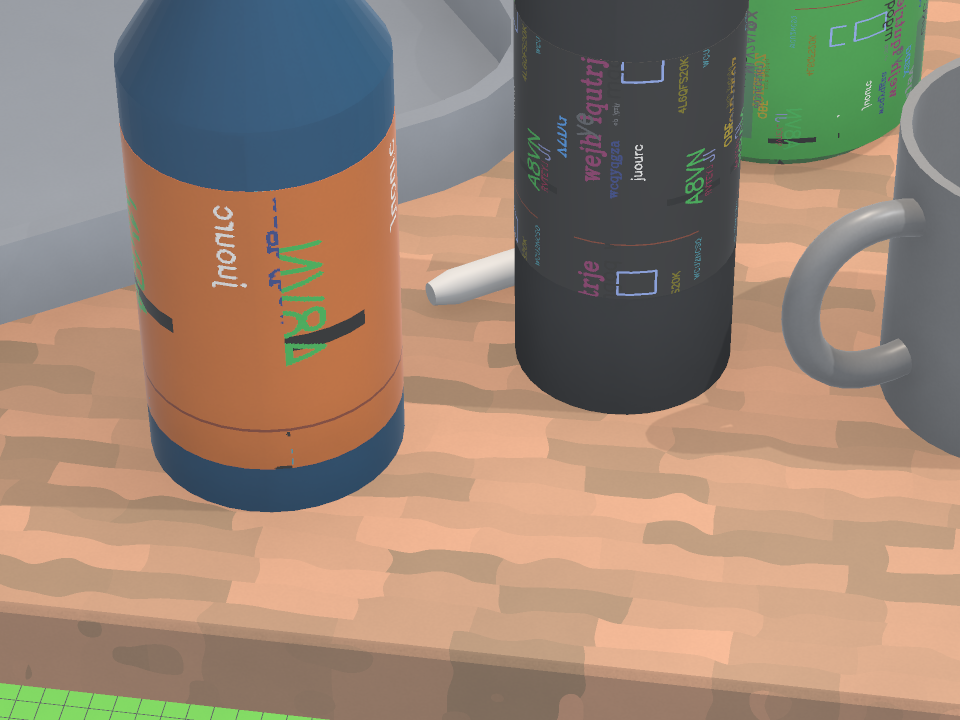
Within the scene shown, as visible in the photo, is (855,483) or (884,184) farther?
(884,184)

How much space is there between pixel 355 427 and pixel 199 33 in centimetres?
12.3

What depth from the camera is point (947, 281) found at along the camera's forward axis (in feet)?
2.69

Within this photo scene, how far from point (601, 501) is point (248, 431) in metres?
0.10

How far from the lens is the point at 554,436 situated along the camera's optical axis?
86.0 cm

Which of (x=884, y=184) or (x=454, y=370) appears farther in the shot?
(x=884, y=184)

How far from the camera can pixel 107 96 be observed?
3.217 feet

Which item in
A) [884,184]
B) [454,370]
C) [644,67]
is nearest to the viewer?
[644,67]

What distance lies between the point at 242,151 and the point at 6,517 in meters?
0.14

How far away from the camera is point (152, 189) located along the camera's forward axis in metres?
0.78

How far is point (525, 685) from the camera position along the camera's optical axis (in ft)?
2.62

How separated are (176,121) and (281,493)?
0.385 feet

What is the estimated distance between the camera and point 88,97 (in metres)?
0.98

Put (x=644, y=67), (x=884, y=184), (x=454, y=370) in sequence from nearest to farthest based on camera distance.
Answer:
(x=644, y=67) → (x=454, y=370) → (x=884, y=184)

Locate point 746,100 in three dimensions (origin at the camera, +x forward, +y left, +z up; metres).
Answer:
(0.935, -0.078, 0.076)

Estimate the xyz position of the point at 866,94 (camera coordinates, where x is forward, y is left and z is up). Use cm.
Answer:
(94.0, -11.4, 7.8)

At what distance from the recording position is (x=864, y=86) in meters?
0.94

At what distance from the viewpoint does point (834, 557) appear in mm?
823

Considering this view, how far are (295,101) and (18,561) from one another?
0.15 m

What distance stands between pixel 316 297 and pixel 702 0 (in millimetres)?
121

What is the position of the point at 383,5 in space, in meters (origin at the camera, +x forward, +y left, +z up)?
(1.018, 0.031, 0.113)

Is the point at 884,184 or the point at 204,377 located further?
the point at 884,184

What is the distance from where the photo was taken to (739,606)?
0.81m
